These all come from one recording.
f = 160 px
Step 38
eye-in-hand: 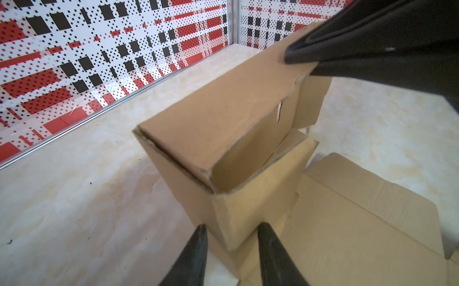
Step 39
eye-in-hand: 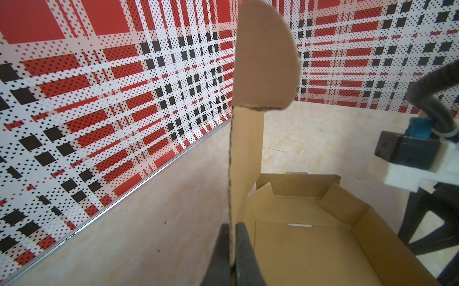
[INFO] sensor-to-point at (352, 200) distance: 10 in
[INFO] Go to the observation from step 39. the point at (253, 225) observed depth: 11 in
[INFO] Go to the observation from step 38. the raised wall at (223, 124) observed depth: 3 in
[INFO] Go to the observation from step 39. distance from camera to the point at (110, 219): 13 in
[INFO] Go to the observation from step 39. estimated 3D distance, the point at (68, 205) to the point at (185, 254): 11 in
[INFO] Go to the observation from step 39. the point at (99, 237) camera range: 12 in
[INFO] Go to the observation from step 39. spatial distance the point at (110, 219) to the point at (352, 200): 18 in
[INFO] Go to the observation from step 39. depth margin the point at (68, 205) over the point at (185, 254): 3 in
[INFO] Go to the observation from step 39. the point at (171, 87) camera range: 19 in
